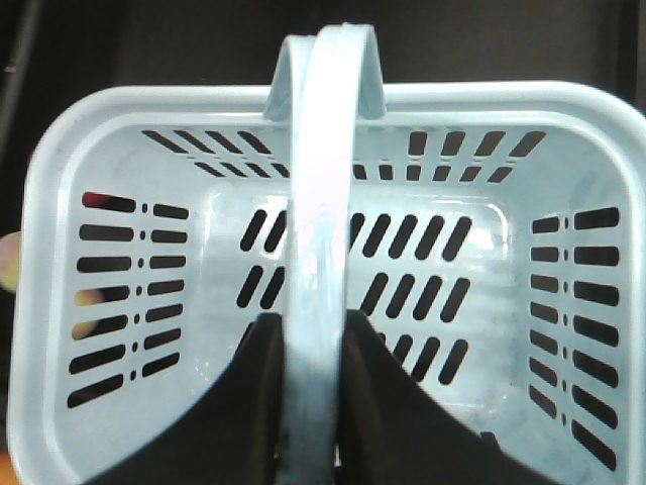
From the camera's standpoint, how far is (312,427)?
10.2cm

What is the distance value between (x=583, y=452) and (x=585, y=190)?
123mm

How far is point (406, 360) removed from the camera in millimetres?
330

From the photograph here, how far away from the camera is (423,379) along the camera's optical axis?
328 millimetres

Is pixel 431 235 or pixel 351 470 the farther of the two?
pixel 431 235

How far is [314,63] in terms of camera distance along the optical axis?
0.107 meters

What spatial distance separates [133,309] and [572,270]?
249 millimetres

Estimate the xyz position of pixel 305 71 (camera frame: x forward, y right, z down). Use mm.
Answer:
(107, 0, -32)

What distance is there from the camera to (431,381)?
325 mm

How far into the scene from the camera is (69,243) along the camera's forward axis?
24.9 centimetres

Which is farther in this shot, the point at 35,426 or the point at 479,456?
the point at 35,426

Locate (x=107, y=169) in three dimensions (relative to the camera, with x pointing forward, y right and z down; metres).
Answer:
(0.263, -0.104, -0.027)

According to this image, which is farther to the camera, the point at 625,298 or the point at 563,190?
the point at 563,190

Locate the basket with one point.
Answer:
[505, 98]

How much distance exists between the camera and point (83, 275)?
10.26 inches

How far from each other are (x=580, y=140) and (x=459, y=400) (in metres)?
0.190

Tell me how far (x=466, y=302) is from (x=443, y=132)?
5.80 inches

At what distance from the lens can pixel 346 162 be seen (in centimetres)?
10.2
